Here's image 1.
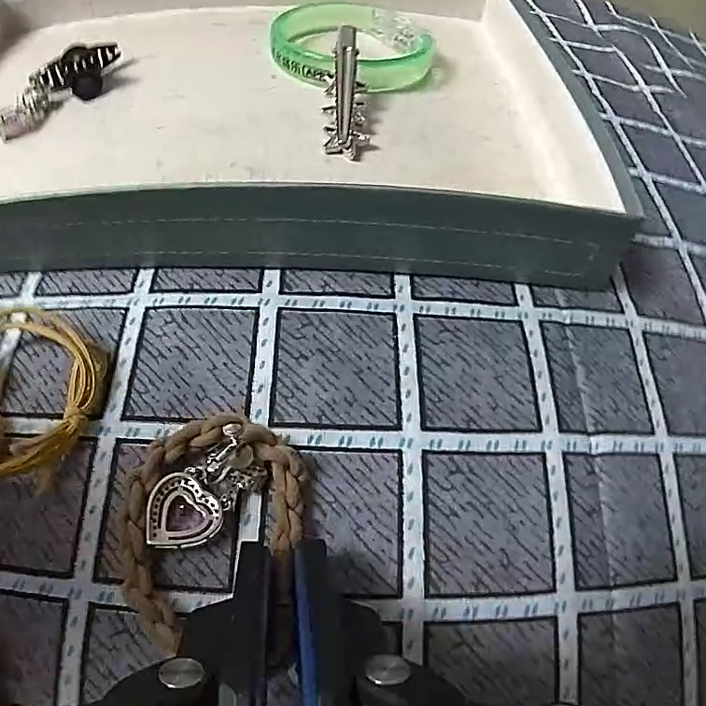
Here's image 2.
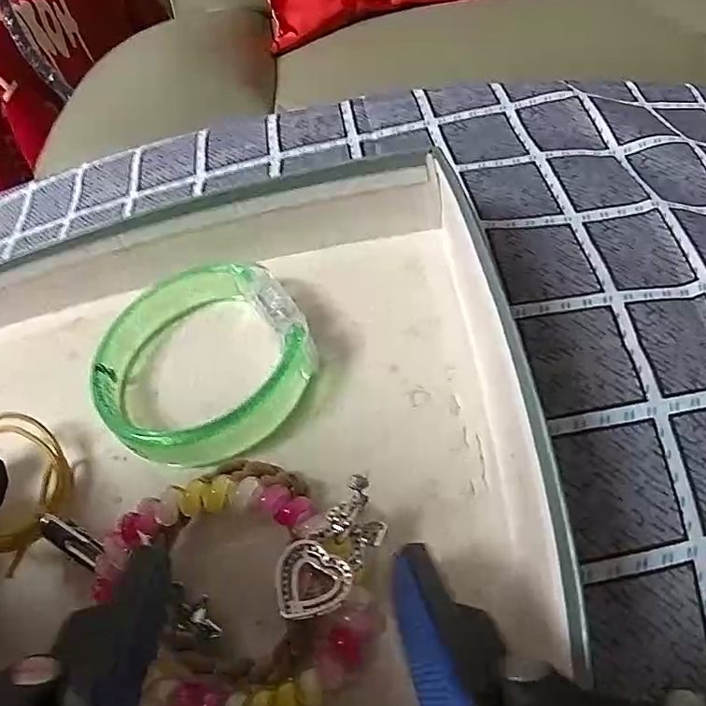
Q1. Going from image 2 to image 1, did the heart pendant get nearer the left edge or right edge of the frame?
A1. left edge

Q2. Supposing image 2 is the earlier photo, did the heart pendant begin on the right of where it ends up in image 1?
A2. yes

